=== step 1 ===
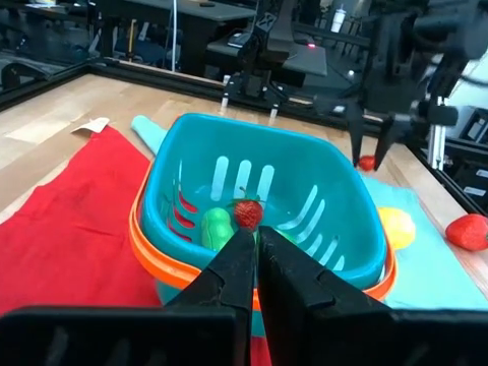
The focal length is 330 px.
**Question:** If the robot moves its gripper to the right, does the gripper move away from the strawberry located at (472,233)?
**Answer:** No

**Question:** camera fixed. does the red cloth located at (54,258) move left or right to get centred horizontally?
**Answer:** Right

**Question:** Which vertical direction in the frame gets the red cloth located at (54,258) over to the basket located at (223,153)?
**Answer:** Up

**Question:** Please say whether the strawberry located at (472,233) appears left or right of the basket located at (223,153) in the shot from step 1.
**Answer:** Right

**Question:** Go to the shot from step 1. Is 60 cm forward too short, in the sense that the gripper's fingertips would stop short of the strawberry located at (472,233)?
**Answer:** No

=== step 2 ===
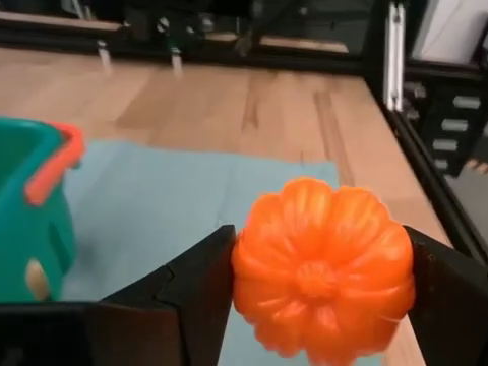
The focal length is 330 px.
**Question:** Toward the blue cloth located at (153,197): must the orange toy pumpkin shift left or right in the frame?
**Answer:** Left

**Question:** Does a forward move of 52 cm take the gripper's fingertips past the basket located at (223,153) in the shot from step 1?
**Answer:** Yes

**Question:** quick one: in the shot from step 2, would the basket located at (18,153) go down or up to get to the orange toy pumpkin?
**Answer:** Down

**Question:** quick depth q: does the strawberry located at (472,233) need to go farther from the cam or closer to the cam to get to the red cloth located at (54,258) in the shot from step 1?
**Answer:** Closer

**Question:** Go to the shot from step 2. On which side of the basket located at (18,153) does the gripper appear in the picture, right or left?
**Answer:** Right

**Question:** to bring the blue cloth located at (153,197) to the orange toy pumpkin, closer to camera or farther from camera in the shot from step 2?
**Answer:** Closer

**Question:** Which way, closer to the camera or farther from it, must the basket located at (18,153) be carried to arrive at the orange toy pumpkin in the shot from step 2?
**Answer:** Closer

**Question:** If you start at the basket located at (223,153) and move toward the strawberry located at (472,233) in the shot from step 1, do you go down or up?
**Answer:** Down

